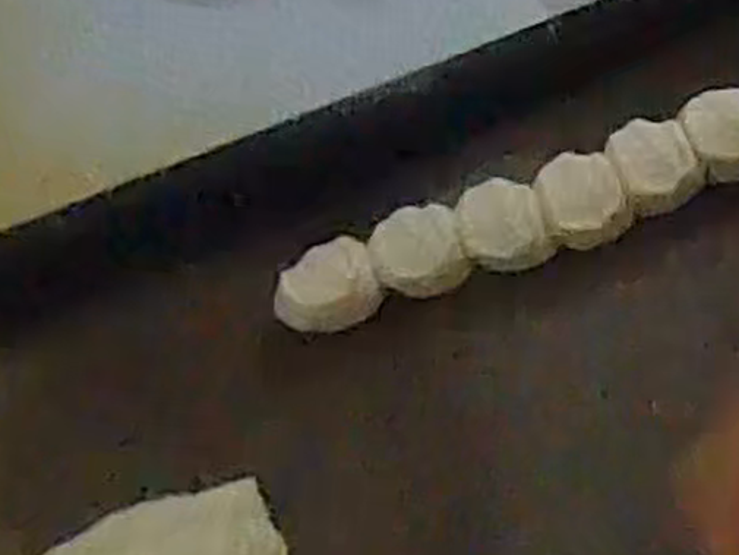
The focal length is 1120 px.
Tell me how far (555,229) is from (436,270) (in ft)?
0.24

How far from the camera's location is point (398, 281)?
0.66 metres

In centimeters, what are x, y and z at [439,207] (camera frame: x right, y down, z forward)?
(4.2, -4.1, 65.3)

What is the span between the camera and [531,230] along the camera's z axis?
63.2 cm

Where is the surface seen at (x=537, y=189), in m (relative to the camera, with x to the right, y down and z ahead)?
(0.097, -0.050, 0.633)

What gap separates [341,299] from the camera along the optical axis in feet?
2.16

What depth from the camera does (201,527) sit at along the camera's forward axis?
24.94 inches

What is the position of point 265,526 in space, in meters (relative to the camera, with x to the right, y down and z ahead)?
(-0.052, 0.133, 0.643)

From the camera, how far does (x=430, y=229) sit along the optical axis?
0.65 meters

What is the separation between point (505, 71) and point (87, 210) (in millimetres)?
252

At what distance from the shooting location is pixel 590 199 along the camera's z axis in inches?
24.47

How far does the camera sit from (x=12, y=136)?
2.685ft

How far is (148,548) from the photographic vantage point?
629mm

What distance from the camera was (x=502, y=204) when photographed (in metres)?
0.64
